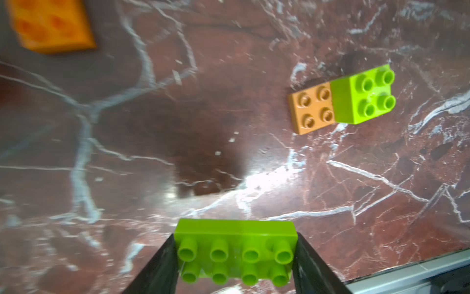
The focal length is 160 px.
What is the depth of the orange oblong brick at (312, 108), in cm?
12.7
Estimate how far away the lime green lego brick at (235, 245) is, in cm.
8.4
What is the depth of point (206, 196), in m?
0.141
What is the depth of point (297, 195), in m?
0.156
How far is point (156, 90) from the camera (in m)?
0.119
